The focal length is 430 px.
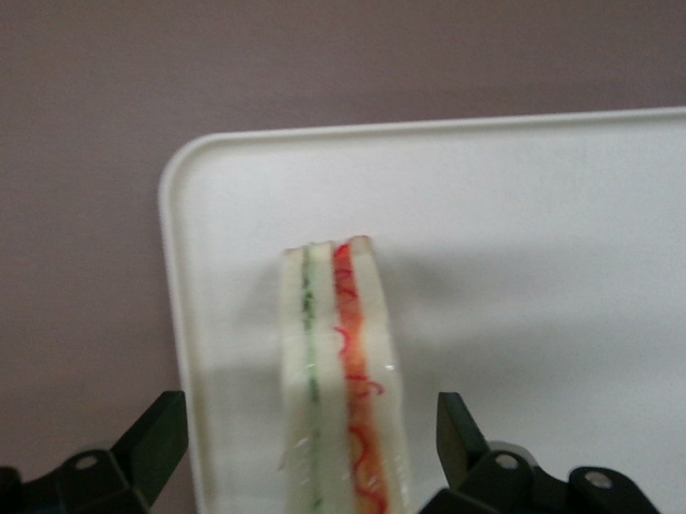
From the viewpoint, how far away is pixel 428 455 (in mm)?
251

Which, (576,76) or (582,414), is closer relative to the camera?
(576,76)

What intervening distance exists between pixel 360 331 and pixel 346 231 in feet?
0.229

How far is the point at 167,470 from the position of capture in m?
0.133

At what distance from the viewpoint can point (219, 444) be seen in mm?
244

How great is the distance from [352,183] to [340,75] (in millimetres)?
58

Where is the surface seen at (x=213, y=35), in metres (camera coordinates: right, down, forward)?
(-0.067, -0.116, 0.223)

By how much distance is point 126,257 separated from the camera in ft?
0.766

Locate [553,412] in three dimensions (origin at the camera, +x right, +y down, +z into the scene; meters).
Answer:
(0.127, 0.094, 0.254)

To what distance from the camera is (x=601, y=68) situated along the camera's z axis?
0.233 m

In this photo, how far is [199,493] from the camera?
0.241 m

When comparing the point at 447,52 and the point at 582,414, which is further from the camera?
the point at 582,414

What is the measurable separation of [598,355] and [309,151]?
20.8cm

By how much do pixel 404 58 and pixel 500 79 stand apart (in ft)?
0.178

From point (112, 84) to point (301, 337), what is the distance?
0.546 feet

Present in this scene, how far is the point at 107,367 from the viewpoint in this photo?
239 mm

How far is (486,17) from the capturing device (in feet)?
0.748

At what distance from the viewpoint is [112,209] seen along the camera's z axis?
9.07 inches

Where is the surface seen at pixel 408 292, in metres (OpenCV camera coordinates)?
(0.037, 0.020, 0.240)

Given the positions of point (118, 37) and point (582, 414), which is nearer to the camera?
point (118, 37)

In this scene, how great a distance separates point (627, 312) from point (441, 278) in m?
0.115
